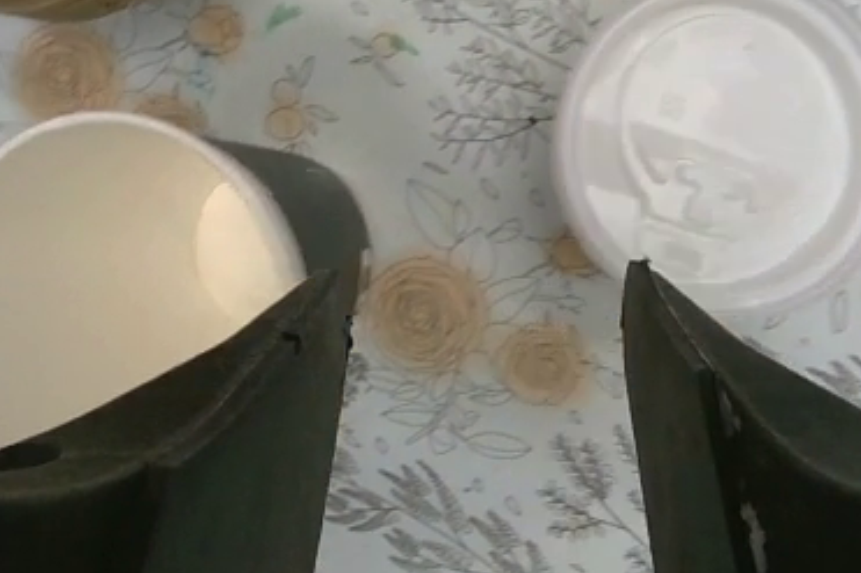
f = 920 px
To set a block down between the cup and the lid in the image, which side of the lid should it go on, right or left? left
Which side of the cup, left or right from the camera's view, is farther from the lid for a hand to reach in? left
